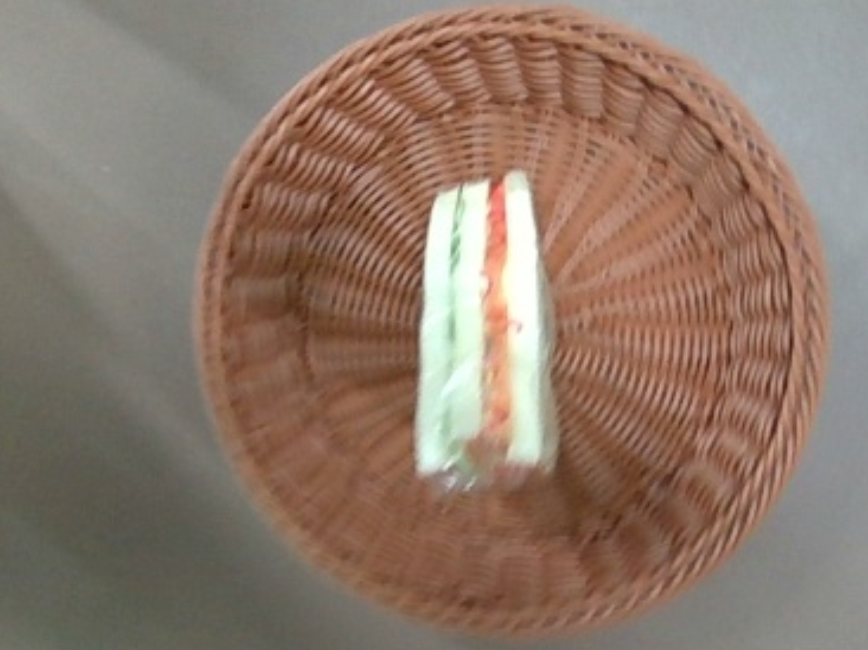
distance from camera to the sandwich?
a) 251 millimeters
b) 382 millimeters
Answer: b
Do you know how wide the basket is?
a) 290 millimeters
b) 537 millimeters
Answer: a
Estimate how far from the lens the basket is.
a) 456 millimeters
b) 1790 millimeters
c) 904 millimeters
d) 230 millimeters
Answer: a
